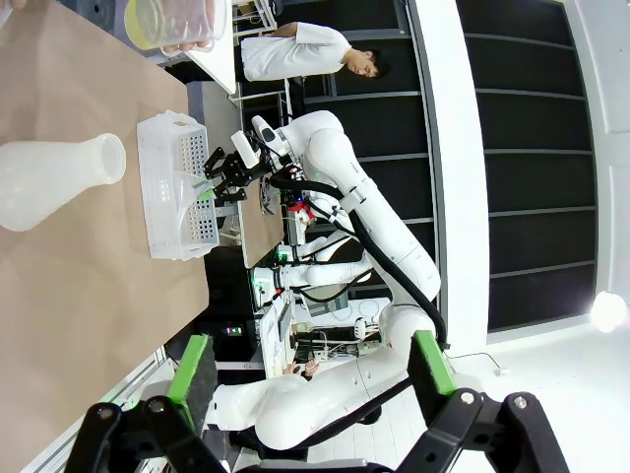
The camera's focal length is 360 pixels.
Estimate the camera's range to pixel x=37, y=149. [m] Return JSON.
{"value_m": 0.23}

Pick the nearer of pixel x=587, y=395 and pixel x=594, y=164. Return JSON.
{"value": "pixel x=587, y=395"}

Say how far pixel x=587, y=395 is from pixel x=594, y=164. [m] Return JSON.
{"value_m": 3.37}

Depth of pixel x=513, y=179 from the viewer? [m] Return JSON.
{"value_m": 4.27}

